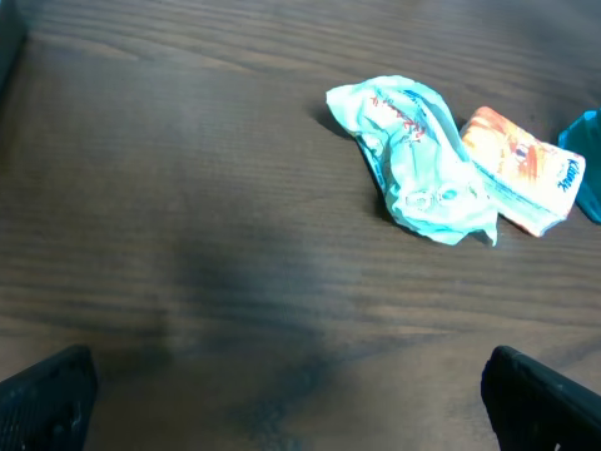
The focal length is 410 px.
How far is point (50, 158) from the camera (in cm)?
21.0
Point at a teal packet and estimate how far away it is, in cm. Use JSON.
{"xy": [391, 112], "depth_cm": 22.5}
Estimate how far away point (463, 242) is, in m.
0.234
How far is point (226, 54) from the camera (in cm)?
27.5
